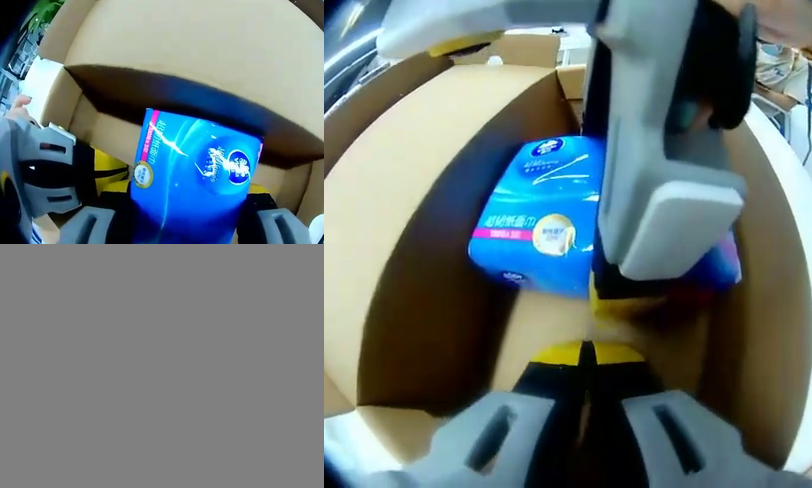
line length the open brown cardboard shoe box at pixel [200, 47] to the spot at pixel [150, 59]	27 millimetres
camera-to-spot at pixel [136, 106] distance	129 millimetres
the open brown cardboard shoe box at pixel [200, 47] depth from viewpoint	53 millimetres
spatial distance the spot at pixel [193, 232] to the spot at pixel [233, 40]	122 millimetres
the spot at pixel [233, 40] depth	48 millimetres
